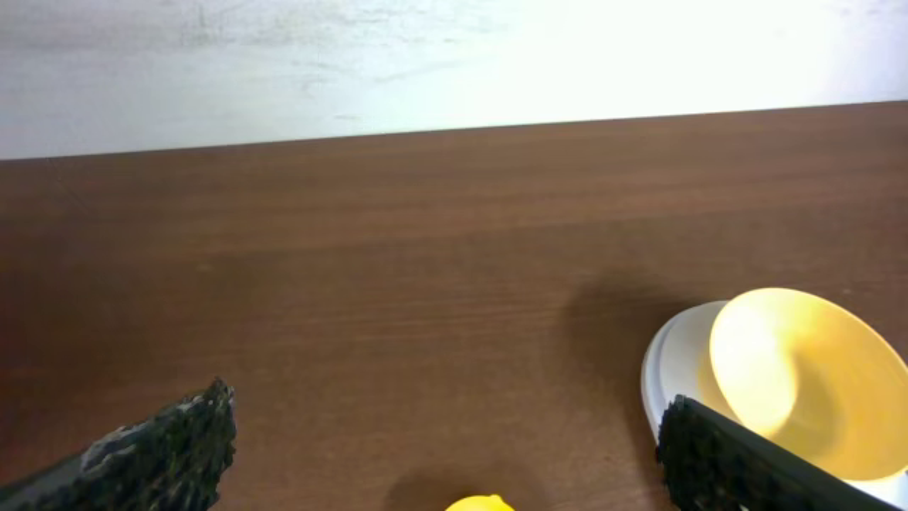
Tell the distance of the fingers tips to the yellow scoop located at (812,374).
The fingertips are 33.6 cm from the yellow scoop located at (812,374).
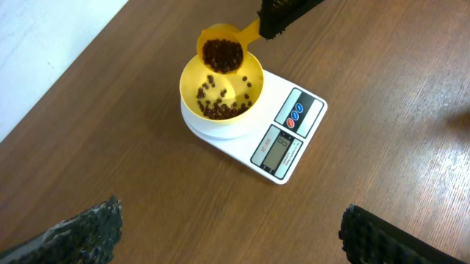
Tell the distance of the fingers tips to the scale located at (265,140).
The fingertips are 27.1 cm from the scale located at (265,140).
